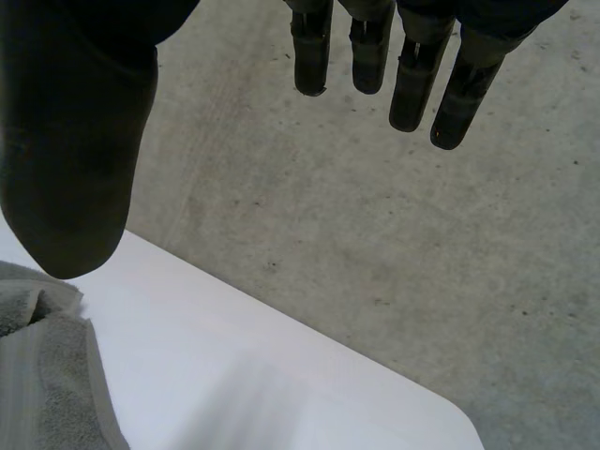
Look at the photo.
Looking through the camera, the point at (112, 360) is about 43.9 cm away.
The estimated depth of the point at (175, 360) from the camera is 47.9 cm.
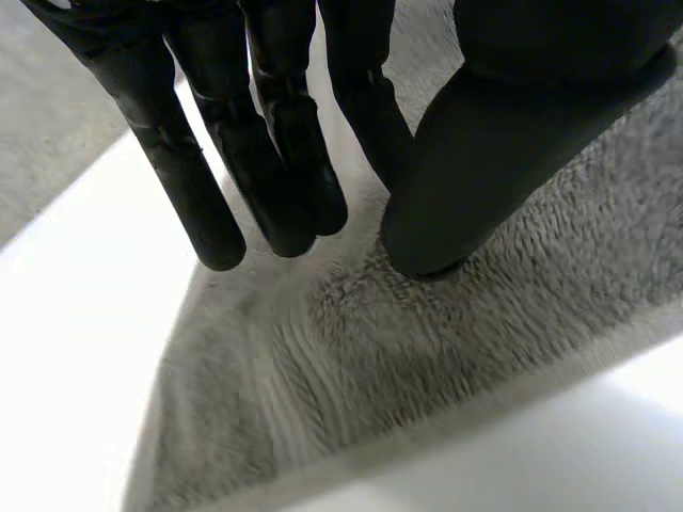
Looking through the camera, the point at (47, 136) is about 50.3 cm away.
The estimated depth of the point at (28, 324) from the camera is 37.1 cm.
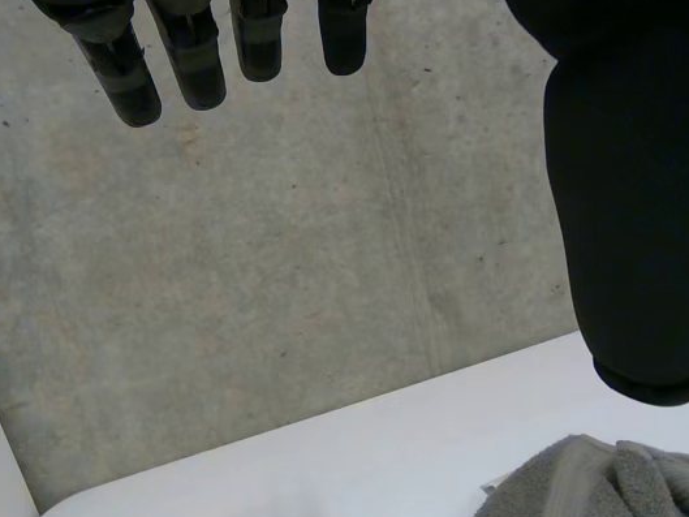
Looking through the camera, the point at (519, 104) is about 71.0 cm away.
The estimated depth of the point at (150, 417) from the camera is 68.4 cm.
